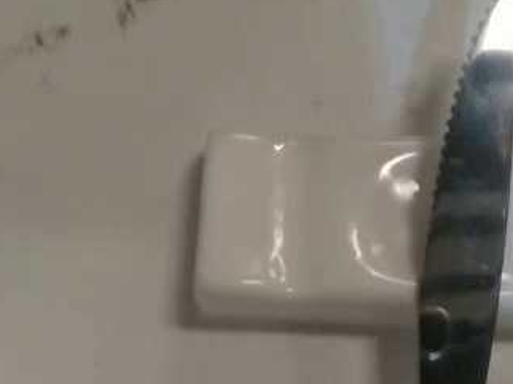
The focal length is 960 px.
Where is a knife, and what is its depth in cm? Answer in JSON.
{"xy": [461, 271], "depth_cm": 19.9}
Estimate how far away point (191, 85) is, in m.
0.222
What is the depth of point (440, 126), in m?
0.222
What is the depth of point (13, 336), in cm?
21.1
